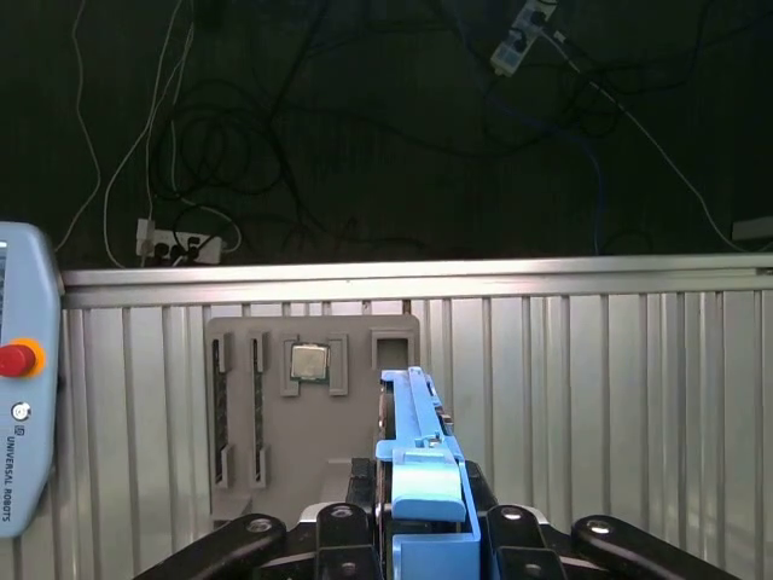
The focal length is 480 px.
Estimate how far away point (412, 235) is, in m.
1.317
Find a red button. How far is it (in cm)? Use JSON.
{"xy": [15, 360], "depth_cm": 41.8}
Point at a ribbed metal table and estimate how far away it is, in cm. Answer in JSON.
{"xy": [604, 387], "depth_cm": 48.5}
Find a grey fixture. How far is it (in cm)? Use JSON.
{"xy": [311, 400], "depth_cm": 46.7}
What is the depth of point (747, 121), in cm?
132.5
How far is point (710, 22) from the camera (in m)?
1.312
